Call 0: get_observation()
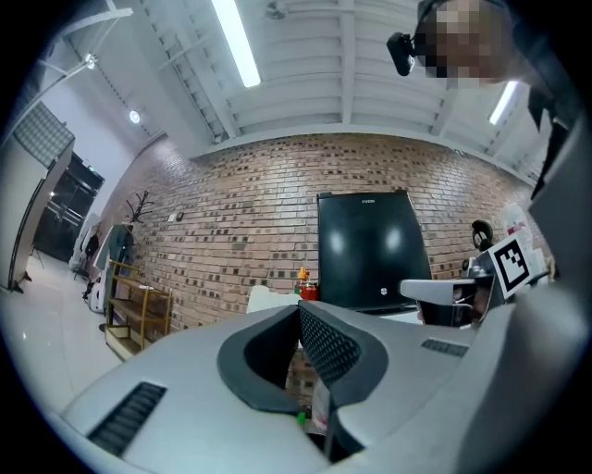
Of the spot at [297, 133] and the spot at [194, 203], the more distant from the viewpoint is the spot at [297, 133].
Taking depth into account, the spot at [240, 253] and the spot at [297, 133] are 149 cm apart.
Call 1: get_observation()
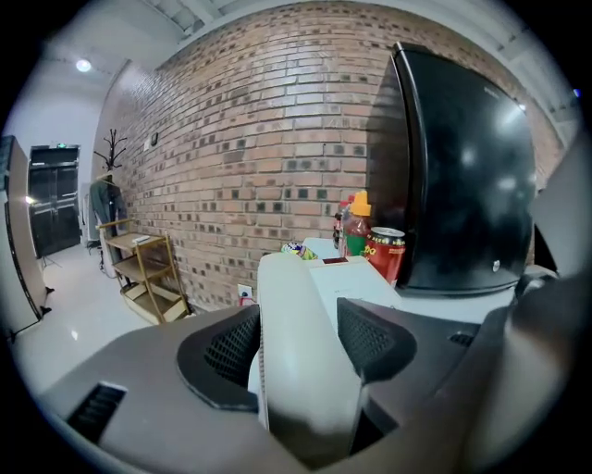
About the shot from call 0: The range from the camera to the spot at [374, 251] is 45 cm.
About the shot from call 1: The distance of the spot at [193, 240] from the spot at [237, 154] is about 58 cm.
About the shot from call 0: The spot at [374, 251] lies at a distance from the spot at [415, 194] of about 97 cm.
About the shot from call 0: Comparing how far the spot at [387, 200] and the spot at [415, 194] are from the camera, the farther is the spot at [415, 194].
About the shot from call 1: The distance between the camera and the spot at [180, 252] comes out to 82 cm.
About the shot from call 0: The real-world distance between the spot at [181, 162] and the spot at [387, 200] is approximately 276 cm.
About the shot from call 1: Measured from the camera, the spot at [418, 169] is 15 cm away.
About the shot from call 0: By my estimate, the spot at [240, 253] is 96 cm from the camera.
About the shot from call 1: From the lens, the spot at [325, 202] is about 56 cm away.
